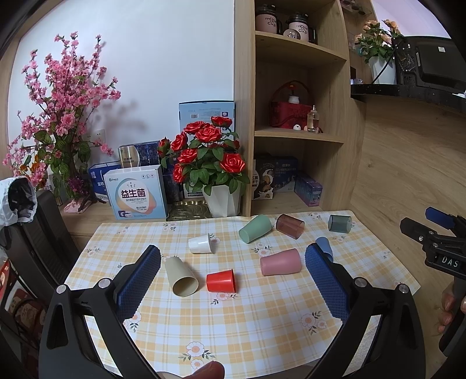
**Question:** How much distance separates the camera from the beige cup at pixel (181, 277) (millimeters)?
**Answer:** Roughly 376 mm.

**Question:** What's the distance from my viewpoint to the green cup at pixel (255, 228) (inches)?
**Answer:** The depth is 23.3 in.

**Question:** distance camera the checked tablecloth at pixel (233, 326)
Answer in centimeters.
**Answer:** I'd say 32.4 cm.

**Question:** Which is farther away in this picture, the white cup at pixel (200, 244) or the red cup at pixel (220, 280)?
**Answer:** Probably the white cup.

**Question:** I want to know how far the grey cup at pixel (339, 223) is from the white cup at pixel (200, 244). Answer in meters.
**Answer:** Around 0.532 m.

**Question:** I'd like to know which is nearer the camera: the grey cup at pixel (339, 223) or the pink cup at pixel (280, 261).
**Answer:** I'd say the pink cup.

